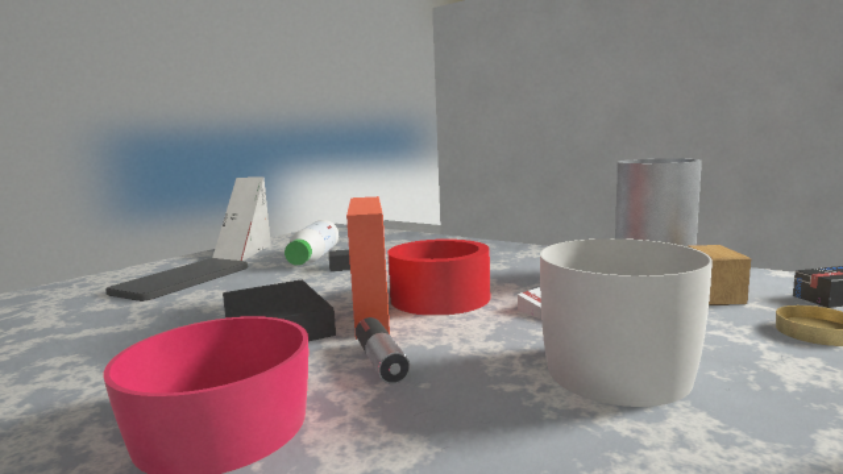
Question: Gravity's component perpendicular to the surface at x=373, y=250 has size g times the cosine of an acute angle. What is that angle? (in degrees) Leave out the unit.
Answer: 90

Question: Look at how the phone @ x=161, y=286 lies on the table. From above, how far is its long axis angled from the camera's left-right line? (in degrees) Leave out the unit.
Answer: 62

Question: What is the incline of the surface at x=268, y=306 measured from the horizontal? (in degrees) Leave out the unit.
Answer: 0

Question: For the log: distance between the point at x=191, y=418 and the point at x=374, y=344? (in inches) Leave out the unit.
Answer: 5.2

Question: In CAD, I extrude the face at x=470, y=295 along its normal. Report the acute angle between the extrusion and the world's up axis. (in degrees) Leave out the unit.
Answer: 90

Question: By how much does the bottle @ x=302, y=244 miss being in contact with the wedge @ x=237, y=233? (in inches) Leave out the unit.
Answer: 2.9

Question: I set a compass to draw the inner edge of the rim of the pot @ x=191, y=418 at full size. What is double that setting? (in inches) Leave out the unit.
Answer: 3.8

